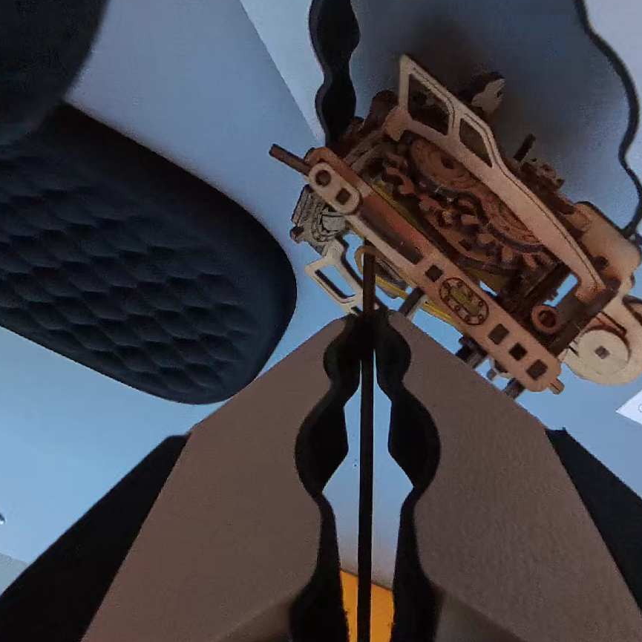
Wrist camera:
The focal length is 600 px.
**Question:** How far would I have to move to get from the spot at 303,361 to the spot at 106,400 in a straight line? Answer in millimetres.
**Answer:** 278 millimetres.

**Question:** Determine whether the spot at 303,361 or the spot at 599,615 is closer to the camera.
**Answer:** The spot at 599,615.

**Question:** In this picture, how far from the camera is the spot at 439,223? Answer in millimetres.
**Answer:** 151 millimetres.

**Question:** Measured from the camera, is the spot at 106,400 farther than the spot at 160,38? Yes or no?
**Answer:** Yes.

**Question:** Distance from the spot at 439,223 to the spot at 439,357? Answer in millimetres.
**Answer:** 51 millimetres.

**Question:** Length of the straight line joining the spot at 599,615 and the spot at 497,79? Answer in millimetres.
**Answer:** 149 millimetres.

